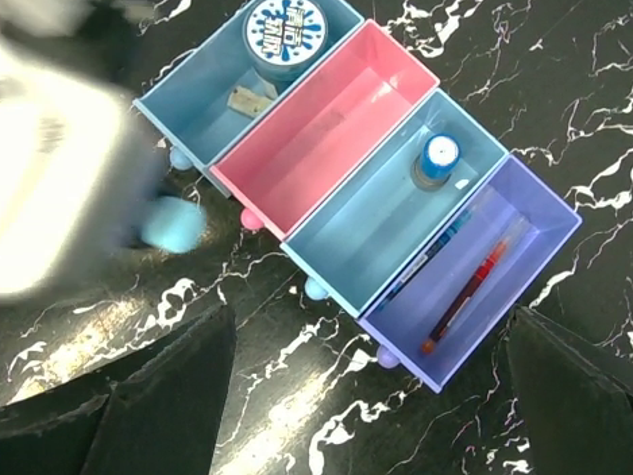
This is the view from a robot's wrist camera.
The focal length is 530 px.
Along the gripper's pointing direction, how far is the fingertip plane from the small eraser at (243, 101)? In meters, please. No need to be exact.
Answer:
roughly 0.30 meters
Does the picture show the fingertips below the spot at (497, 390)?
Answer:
no
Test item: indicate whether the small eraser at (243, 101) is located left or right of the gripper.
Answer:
left
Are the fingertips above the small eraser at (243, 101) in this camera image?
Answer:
no
